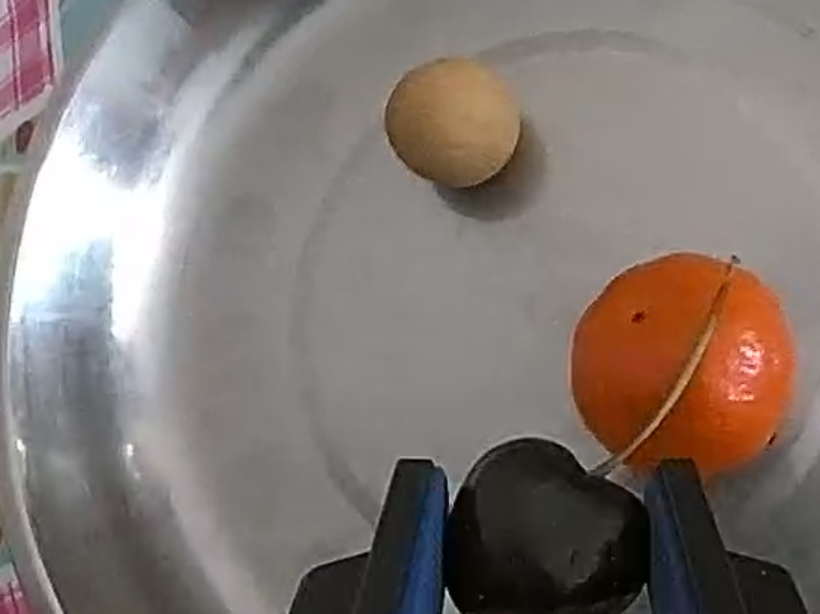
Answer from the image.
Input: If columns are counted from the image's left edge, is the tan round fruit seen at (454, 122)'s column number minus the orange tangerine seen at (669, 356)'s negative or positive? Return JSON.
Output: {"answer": "negative"}
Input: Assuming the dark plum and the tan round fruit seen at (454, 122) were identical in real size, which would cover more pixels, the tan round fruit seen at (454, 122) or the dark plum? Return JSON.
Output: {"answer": "the dark plum"}
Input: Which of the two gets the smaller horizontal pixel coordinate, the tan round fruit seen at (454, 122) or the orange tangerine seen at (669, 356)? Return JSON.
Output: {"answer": "the tan round fruit"}
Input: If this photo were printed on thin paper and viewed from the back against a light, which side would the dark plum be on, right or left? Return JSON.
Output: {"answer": "left"}
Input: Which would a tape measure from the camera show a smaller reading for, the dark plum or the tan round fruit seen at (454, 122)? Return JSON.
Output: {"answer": "the dark plum"}
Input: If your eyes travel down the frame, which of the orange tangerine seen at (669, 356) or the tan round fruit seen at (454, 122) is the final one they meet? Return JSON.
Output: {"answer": "the orange tangerine"}
